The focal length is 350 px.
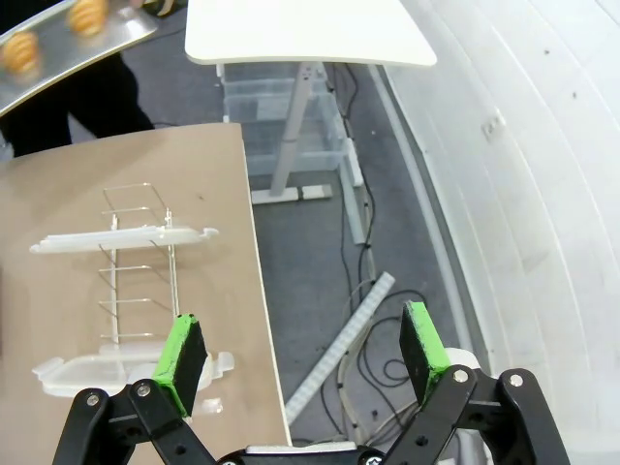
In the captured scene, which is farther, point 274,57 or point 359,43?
point 359,43

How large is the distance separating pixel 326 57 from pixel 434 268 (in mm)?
1158

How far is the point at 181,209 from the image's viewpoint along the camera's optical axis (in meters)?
0.505

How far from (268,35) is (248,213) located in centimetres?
44.1

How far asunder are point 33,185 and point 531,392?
676 mm

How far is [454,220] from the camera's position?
1.568m

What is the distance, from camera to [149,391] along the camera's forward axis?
0.089 metres

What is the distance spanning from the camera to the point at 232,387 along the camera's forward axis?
1.408ft

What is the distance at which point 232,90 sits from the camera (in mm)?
1606

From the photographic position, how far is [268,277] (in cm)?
145.7

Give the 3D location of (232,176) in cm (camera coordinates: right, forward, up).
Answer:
(-12.2, 54.0, 9.8)

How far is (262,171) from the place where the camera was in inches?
64.12

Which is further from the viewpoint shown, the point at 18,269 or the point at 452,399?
the point at 18,269

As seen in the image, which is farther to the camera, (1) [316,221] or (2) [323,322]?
(1) [316,221]

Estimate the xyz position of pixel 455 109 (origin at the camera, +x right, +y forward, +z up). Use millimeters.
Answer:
(651, 1420, 580)

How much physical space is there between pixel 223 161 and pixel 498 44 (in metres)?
1.174

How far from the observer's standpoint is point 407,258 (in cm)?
157.0
